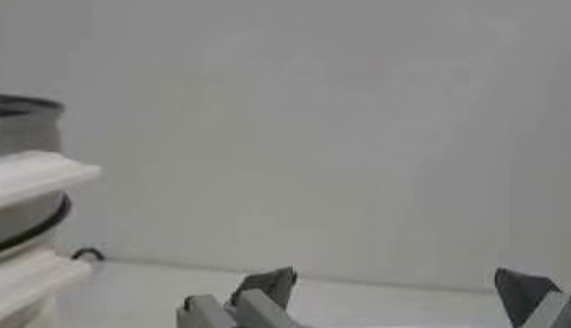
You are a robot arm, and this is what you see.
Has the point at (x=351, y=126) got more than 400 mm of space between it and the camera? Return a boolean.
True
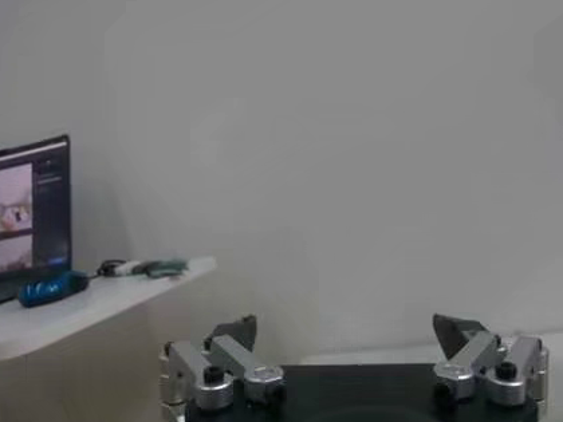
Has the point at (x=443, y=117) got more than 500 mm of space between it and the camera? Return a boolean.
True
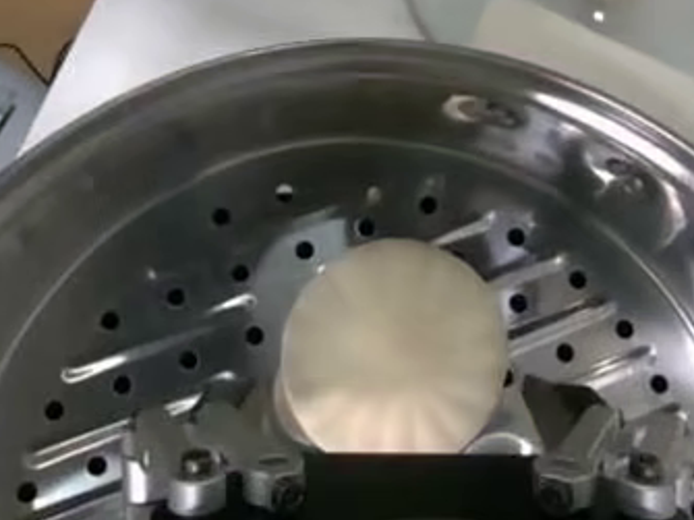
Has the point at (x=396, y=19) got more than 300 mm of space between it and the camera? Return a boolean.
True
